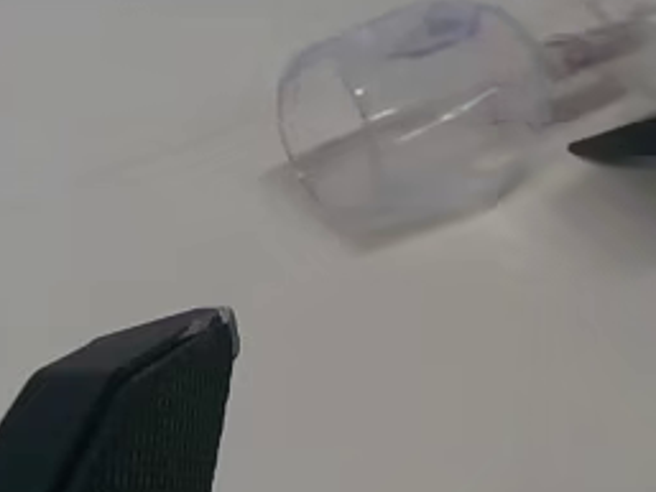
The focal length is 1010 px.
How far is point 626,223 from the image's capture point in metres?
0.354

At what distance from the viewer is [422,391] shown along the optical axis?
0.959 ft

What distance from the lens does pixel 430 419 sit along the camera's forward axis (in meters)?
0.284

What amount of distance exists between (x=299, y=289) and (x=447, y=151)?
78 mm

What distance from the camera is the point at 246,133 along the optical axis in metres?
0.402

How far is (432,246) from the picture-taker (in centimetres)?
34.5

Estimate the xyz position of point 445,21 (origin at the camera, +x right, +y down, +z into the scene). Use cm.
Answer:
(4.4, -8.3, 37.2)

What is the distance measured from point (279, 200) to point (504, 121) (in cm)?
8.7

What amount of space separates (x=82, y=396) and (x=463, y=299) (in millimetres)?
253

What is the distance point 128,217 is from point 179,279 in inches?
1.55

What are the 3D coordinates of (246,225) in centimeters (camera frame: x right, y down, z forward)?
(-2.7, -0.7, 35.6)

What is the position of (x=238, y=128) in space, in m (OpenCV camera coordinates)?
(-0.033, -0.046, 0.405)

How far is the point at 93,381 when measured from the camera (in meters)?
0.080

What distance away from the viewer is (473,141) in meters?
0.364

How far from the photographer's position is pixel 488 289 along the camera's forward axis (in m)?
0.328

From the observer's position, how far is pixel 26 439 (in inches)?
2.93

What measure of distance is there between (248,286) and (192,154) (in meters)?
0.081
